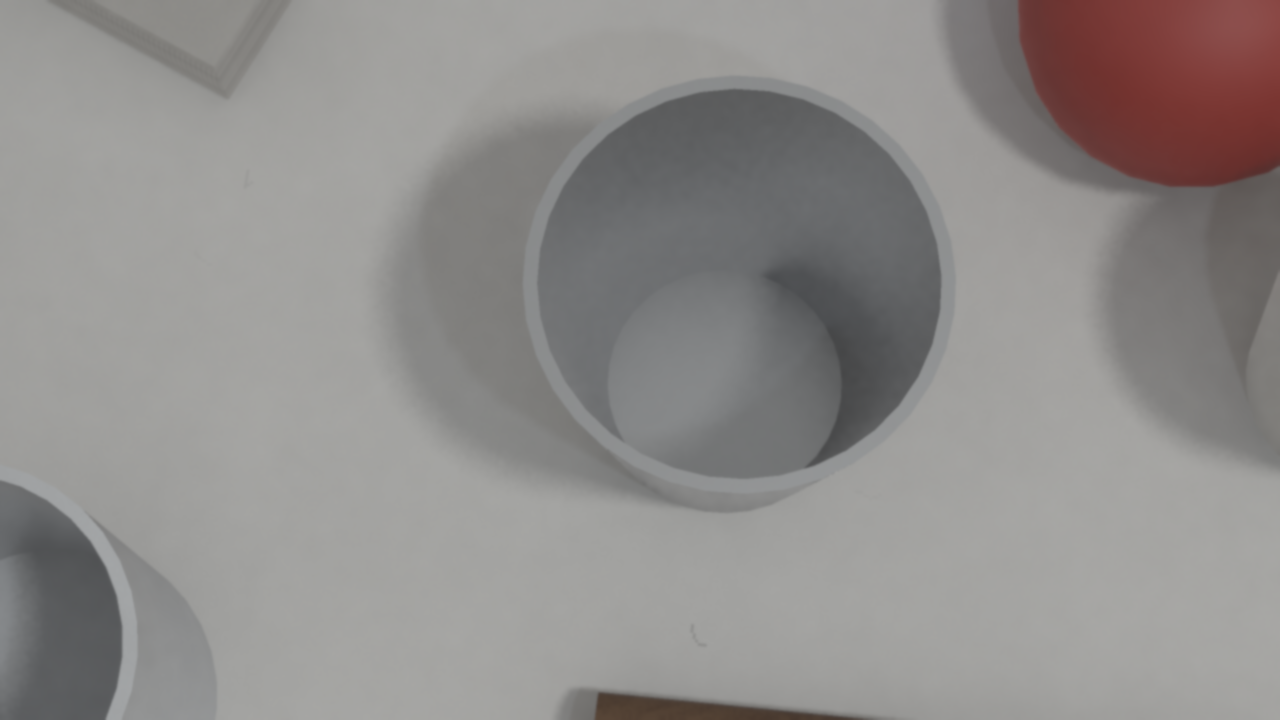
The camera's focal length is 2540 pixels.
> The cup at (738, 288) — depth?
The depth is 627 millimetres.
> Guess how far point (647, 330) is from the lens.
Depth: 625 millimetres.
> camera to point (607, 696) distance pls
It's roughly 589 millimetres from the lens.
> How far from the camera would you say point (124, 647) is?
I'd estimate 511 millimetres.
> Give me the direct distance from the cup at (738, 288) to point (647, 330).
Roughly 25 millimetres in a straight line.
